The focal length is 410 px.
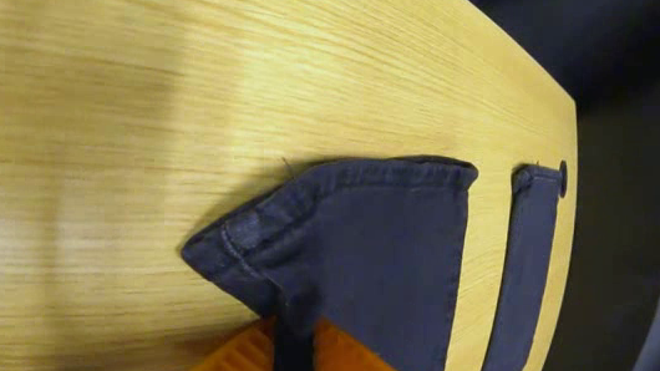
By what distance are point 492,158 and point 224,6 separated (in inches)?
9.50

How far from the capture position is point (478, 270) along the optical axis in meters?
0.29

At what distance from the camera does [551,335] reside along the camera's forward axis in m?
0.57

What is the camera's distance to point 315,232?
0.519 feet

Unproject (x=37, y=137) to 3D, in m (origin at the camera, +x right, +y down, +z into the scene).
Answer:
(-0.080, -0.014, 0.088)

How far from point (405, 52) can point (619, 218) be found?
1.772 feet

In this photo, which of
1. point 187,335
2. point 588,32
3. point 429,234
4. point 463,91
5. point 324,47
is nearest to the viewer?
point 187,335

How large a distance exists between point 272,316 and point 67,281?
7.8 cm

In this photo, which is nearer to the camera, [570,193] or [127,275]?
[127,275]

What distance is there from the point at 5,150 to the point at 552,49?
30.10 inches

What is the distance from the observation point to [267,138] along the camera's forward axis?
14.5cm

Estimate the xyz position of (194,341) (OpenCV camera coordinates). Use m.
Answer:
(-0.047, 0.064, 0.126)

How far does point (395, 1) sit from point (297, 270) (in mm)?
168

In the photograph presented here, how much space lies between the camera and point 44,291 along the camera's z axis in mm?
90

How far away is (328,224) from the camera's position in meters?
0.16

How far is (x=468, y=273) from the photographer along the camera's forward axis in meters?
0.27

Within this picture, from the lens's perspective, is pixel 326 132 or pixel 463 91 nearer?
pixel 326 132

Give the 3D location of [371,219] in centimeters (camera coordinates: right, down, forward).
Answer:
(1.9, 1.8, 18.2)

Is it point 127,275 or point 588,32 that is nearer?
point 127,275

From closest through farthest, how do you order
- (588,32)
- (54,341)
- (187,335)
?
(54,341), (187,335), (588,32)

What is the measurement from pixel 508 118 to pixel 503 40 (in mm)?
85

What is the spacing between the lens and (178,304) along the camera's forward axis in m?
0.12

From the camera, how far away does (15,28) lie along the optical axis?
7.8 centimetres
